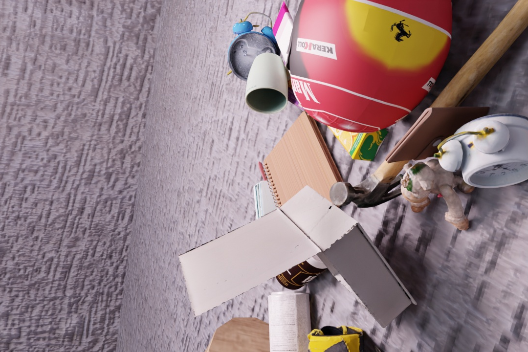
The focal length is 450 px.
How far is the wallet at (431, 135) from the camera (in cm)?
53.0
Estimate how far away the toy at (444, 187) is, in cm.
54.6
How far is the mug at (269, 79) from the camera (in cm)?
92.1
